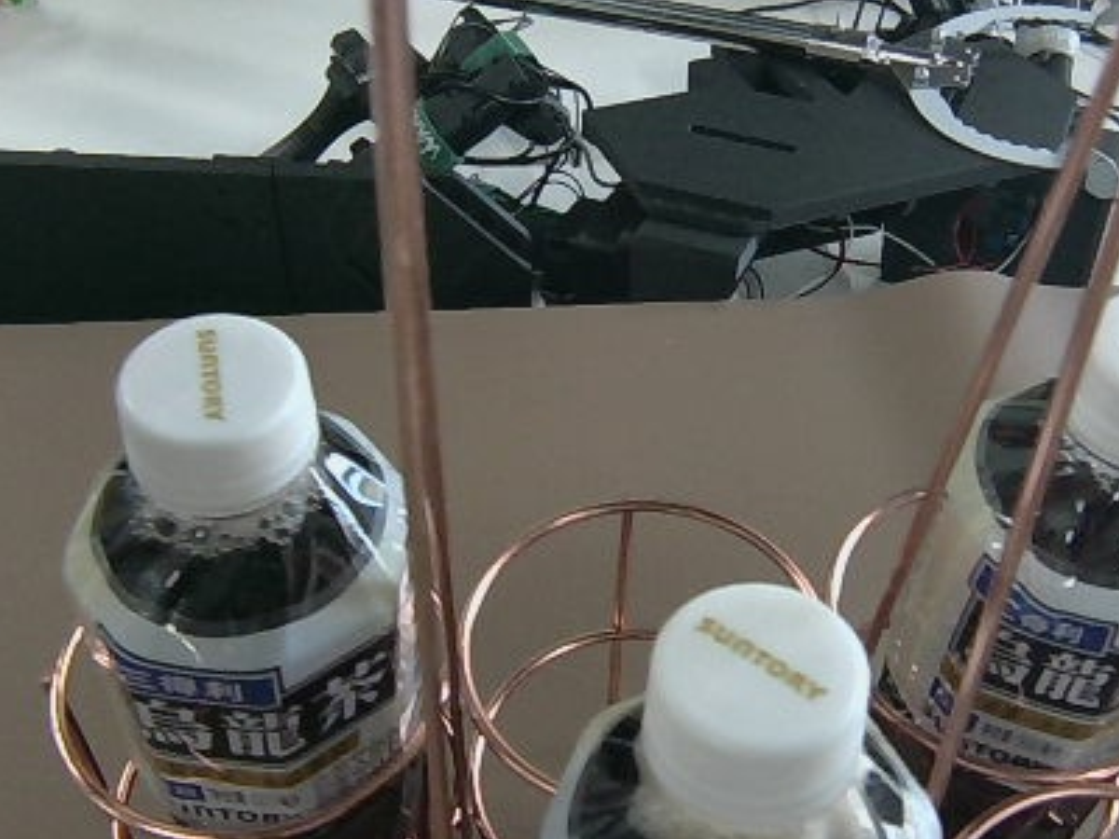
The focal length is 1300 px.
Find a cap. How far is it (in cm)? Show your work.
Position in the image: (216, 412)
Edge pixels: (196, 316), (238, 511)
Apparent size = sqrt((238 - 196)**2 + (511 - 316)**2) = 199 px
True size ~ 3.3 cm
Depth = focal length * true size / apparent size = 1300 * 3.3 / 199 = 21.6 cm
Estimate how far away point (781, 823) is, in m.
0.17
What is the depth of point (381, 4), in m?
0.14
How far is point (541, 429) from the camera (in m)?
0.50
